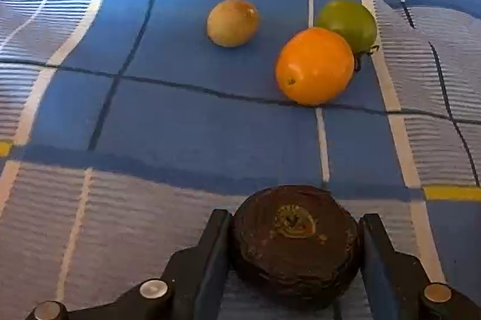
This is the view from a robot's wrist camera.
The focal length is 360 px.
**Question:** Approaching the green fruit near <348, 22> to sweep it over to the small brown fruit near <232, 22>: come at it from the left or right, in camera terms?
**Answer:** right

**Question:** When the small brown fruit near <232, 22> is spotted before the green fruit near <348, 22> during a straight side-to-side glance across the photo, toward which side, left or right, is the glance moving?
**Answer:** right

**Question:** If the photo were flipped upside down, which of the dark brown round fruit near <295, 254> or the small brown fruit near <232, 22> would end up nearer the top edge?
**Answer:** the dark brown round fruit

